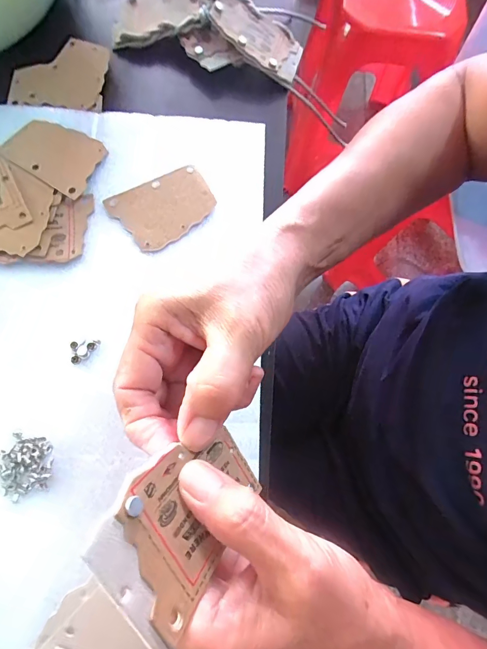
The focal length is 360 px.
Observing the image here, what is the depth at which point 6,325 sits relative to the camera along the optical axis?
0.253m

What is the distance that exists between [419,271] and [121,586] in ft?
3.891

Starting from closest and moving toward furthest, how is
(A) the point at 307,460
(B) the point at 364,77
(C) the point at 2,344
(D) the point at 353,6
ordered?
(C) the point at 2,344
(A) the point at 307,460
(D) the point at 353,6
(B) the point at 364,77

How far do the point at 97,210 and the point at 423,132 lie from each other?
0.788 ft

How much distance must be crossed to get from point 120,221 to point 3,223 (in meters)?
0.084

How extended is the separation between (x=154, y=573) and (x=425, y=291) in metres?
0.358

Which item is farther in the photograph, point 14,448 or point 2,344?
point 2,344

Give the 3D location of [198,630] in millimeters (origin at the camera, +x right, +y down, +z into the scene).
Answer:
(-17, 115, 128)

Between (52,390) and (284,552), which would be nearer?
(284,552)

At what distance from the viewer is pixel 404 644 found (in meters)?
0.148

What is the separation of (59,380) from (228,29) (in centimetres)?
32.0

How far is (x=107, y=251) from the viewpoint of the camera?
0.271 m

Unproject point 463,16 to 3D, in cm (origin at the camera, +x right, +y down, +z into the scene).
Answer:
(45.0, -62.7, 77.0)

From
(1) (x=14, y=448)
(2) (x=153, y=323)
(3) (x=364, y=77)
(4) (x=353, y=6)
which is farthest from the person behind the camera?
(3) (x=364, y=77)

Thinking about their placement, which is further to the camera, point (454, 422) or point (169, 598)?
point (454, 422)

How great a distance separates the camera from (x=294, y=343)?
16.36 inches

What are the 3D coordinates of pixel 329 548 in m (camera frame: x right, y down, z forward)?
(0.036, 0.096, 0.147)

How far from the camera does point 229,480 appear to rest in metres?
0.150

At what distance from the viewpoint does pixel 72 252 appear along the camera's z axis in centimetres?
26.8

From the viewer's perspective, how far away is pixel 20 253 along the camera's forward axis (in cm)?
26.1

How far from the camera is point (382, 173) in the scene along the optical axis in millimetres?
241

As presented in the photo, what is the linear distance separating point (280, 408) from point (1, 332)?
0.276 m

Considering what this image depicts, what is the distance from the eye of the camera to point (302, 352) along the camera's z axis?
41.4cm
